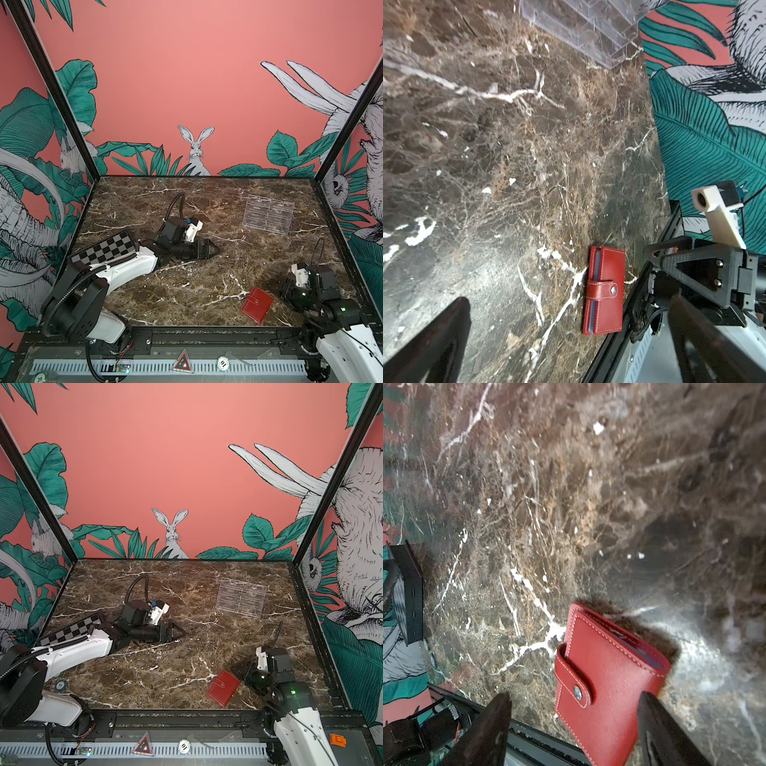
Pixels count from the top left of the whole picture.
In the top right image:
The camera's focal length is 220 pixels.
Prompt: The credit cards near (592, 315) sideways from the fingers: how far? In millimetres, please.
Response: 36 to the right

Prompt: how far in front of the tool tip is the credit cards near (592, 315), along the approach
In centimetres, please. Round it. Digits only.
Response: 12

